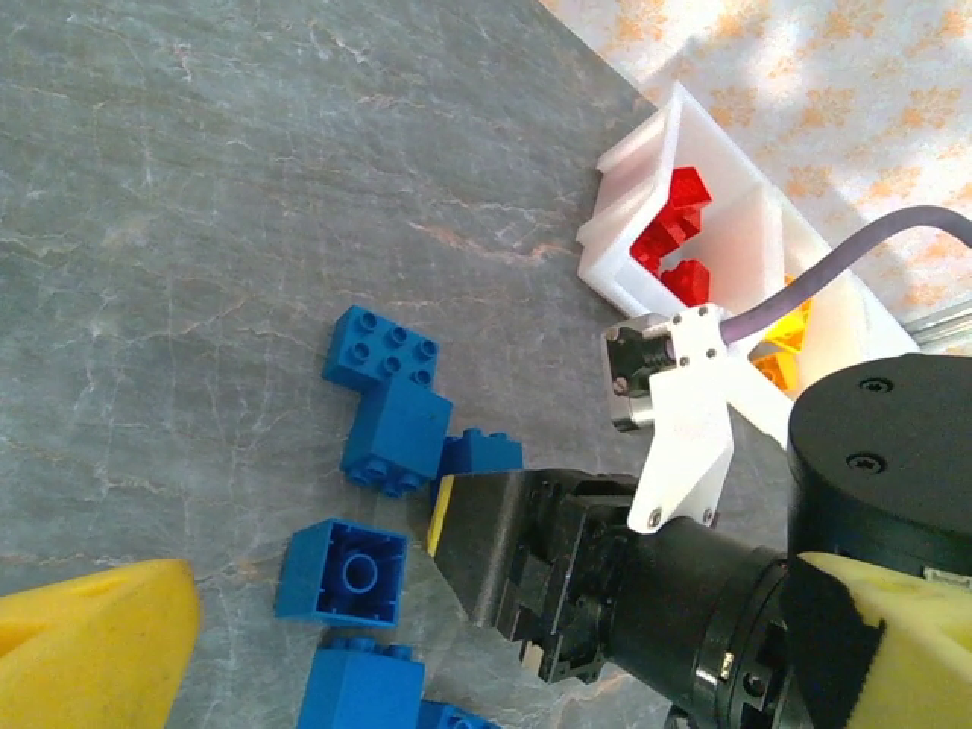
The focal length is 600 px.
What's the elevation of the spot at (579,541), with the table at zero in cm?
11.0 cm.
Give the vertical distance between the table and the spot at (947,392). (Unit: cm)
20.8 cm.
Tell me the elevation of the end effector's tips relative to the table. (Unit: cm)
16.4 cm.
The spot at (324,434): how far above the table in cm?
0.0 cm.
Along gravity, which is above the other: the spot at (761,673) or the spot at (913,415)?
The spot at (913,415).
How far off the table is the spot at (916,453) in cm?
20.4 cm.
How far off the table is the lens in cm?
24.4 cm.
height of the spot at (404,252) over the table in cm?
0.0 cm.
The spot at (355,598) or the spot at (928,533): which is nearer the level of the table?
The spot at (355,598).
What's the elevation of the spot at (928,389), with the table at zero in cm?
20.5 cm.
